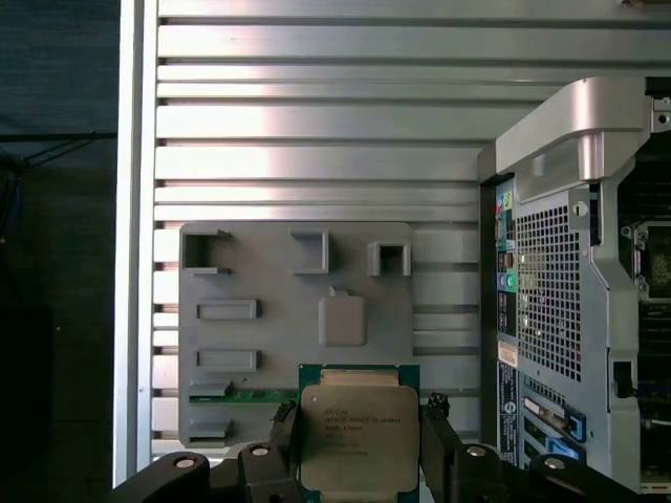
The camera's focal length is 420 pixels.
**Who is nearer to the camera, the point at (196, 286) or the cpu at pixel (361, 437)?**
Going with the cpu at pixel (361, 437).

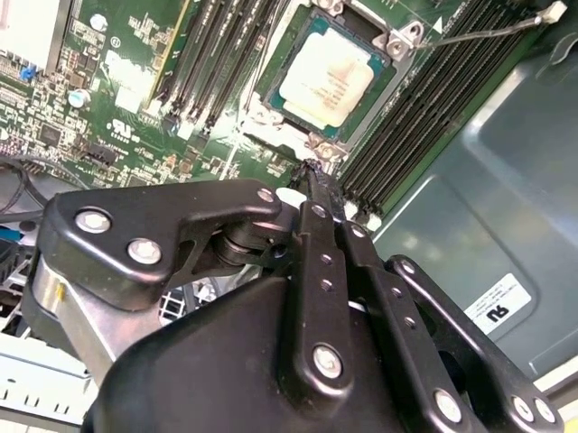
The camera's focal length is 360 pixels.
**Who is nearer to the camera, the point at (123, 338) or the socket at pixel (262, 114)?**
Going with the point at (123, 338).

